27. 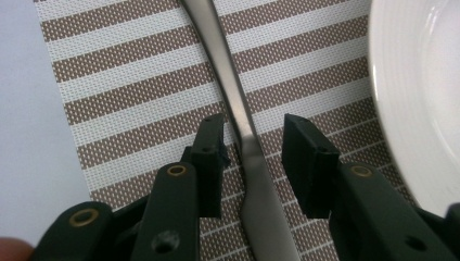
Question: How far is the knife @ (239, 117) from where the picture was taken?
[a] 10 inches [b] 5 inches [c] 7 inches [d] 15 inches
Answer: [b]

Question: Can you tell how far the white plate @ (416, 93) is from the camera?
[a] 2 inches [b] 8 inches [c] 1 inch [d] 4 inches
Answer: [d]

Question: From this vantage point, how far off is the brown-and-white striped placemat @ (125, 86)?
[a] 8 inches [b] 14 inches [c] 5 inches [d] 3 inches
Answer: [c]

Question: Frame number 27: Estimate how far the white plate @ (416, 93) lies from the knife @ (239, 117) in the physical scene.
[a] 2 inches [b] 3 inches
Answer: [b]

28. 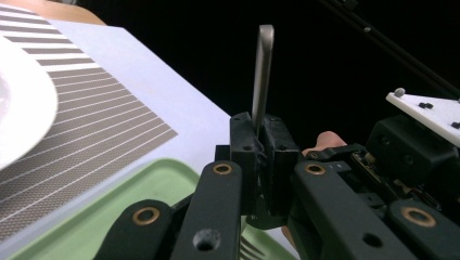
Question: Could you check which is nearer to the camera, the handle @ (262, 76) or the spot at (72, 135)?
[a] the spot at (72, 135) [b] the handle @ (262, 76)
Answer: [b]

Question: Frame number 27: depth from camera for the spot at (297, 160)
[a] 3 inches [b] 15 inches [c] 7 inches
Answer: [a]

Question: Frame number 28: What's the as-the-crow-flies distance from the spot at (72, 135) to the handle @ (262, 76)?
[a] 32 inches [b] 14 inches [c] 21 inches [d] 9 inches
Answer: [d]

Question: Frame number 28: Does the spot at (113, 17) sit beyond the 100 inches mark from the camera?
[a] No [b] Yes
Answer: [a]

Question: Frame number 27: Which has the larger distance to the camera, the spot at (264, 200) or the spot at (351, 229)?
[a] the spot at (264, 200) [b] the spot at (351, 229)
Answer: [a]

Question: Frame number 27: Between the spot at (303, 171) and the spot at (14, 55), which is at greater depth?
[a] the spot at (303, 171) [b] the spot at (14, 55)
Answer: [b]

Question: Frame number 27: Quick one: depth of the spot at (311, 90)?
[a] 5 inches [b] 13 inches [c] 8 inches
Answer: [a]

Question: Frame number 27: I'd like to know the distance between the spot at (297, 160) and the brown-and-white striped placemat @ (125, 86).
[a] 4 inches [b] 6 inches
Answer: [a]

